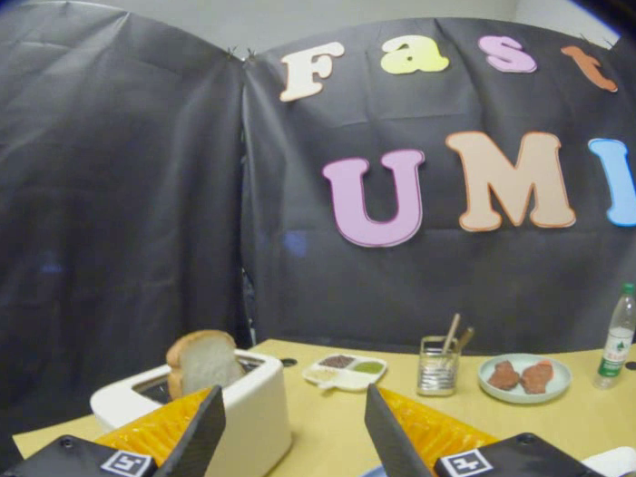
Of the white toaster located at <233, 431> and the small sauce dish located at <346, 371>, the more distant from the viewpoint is the small sauce dish.
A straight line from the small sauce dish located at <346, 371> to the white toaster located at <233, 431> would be forty-two centimetres long.
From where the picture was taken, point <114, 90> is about sixty-two centimetres away.
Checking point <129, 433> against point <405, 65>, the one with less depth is point <129, 433>.
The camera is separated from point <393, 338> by eighty-three centimetres.
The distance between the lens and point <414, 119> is eighty-five centimetres.
